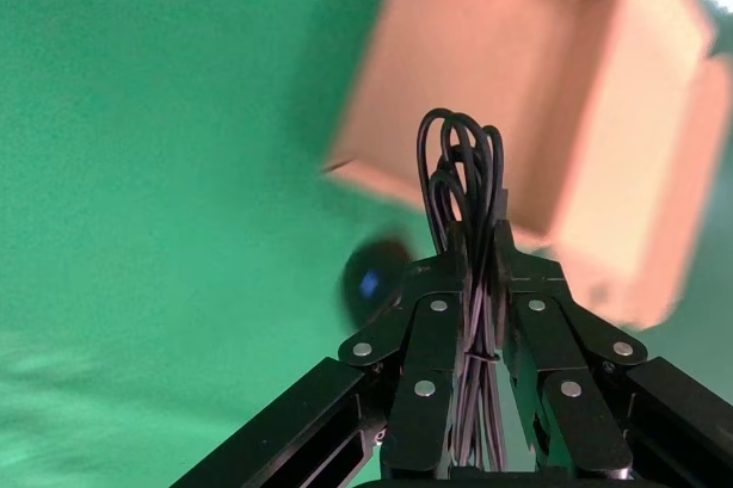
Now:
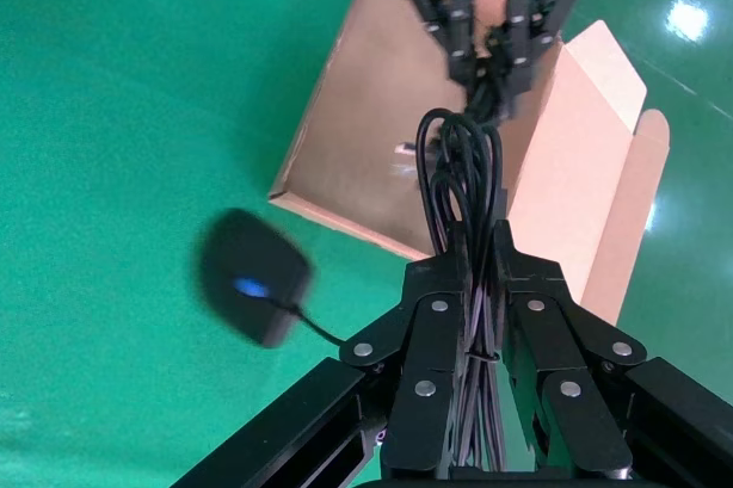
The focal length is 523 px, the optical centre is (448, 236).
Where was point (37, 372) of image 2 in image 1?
[106, 317]
